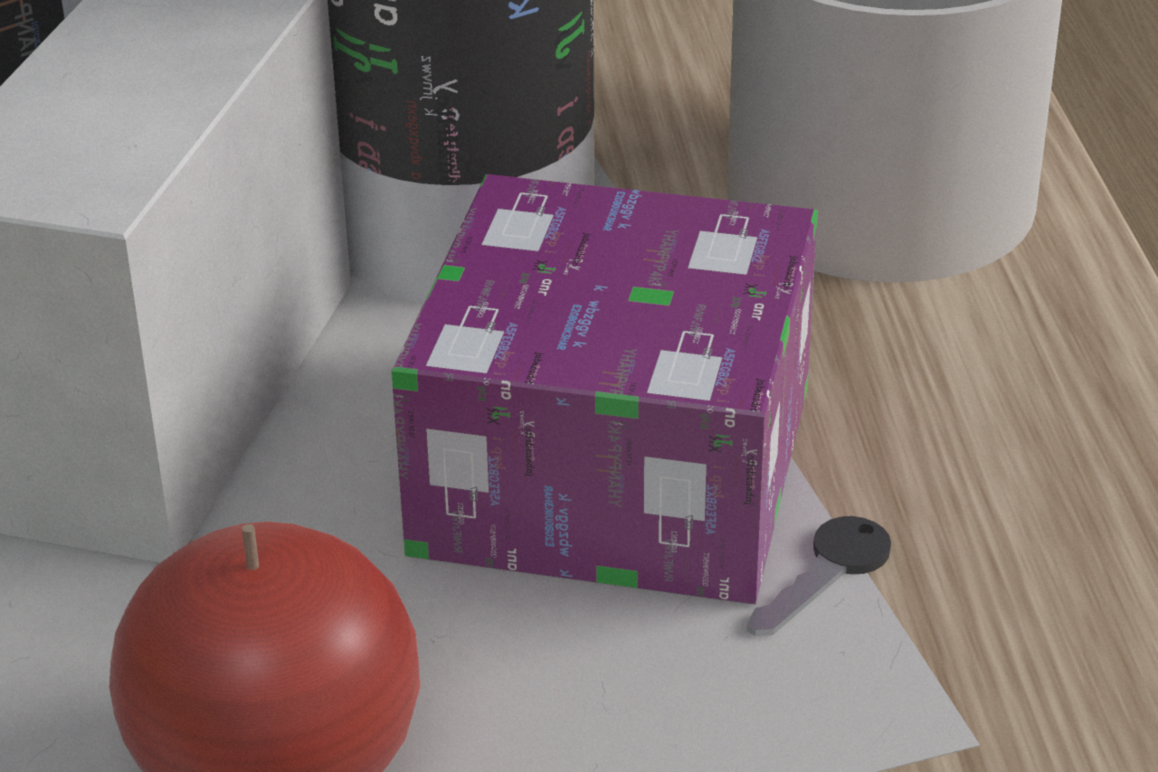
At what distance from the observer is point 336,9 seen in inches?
24.51

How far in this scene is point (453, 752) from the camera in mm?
523

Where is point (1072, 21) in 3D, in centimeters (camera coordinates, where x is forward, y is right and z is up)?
(258.2, 53.9, 39.9)

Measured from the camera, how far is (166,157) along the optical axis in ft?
1.783

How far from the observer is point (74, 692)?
54.0 cm

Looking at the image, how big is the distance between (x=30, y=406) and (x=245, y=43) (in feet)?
0.347

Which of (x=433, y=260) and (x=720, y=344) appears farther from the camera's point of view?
(x=433, y=260)

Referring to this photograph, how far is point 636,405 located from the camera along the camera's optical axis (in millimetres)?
532

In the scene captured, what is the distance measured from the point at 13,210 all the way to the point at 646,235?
0.154m

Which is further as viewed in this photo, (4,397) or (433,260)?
(433,260)

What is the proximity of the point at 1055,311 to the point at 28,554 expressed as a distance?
0.938ft

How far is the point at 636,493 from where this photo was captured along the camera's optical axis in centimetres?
54.8

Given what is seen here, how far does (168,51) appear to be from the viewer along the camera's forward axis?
58.4 cm

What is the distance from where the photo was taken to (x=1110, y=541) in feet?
1.898

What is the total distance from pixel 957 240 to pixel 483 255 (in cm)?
15.6

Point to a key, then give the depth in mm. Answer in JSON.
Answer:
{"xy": [831, 562], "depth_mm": 569}

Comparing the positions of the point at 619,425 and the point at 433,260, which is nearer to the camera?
the point at 619,425

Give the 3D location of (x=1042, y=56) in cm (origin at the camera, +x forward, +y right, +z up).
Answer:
(65.0, 12.7, 9.1)
